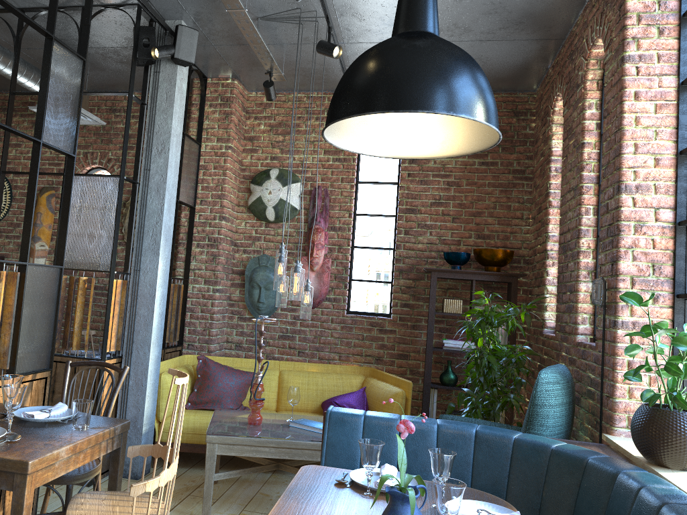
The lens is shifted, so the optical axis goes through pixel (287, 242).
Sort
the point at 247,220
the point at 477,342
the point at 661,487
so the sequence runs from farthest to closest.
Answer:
the point at 247,220 > the point at 477,342 > the point at 661,487

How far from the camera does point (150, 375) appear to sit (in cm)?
420

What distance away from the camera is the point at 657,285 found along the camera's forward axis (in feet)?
9.19

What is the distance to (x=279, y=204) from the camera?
5523 mm

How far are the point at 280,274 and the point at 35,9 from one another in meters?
2.70

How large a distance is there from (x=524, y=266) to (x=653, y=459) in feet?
9.86

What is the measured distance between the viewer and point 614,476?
7.12 feet

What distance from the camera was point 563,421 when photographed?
9.70ft

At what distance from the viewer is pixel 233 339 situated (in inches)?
221

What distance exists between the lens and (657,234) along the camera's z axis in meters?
2.82

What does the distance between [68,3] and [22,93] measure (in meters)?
0.73

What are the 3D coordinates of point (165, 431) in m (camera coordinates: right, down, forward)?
(-0.91, 1.41, 4.41)

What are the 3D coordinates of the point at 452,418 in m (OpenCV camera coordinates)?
(1.05, 1.11, 3.74)

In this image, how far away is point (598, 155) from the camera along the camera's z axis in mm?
3595

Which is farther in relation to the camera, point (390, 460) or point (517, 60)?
point (517, 60)

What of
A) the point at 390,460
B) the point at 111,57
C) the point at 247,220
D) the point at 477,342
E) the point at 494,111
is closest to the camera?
the point at 494,111

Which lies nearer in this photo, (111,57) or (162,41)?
(162,41)

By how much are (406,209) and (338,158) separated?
80 centimetres

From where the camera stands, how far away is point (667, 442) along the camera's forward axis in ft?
7.24

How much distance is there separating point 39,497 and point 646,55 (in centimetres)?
420

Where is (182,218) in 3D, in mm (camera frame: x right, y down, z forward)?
(-967, -222, 5466)

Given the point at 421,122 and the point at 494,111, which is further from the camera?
the point at 421,122

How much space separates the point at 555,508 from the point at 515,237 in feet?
10.4
